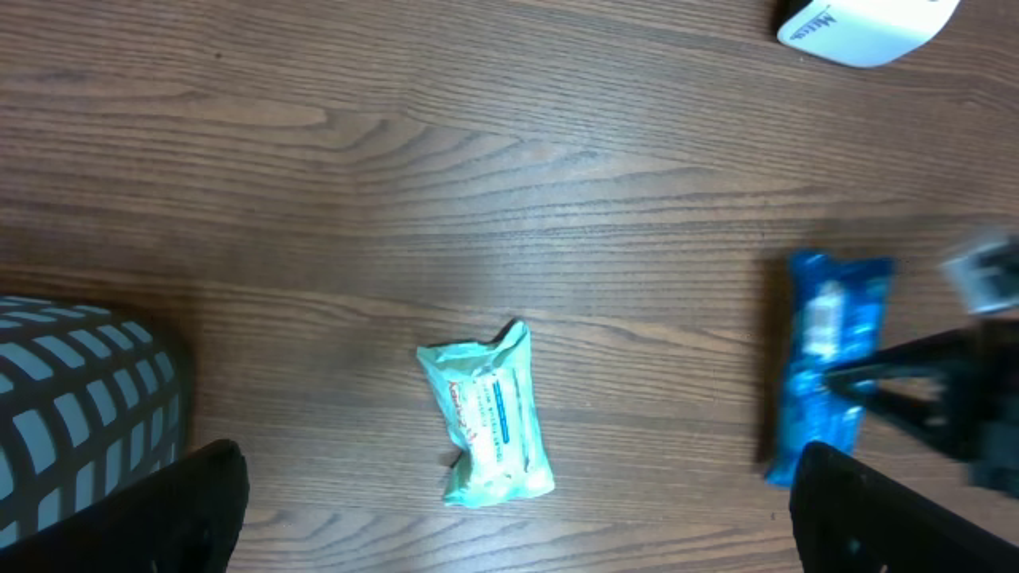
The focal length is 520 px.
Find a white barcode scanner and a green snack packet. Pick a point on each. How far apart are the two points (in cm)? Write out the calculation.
White barcode scanner: pixel (862, 32), depth ≈ 34.0 cm
Green snack packet: pixel (480, 373), depth ≈ 34.9 cm
Gap across the image ≈ 34.1 cm
Depth gap = 34.9 − 34.0 = 0.9 cm
Total distance = √(gap across the image² + depth gap²) = √(34.1² + 0.9²) = 34.1 cm
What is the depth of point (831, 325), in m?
0.354
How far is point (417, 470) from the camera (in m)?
0.382
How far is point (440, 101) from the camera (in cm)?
35.1
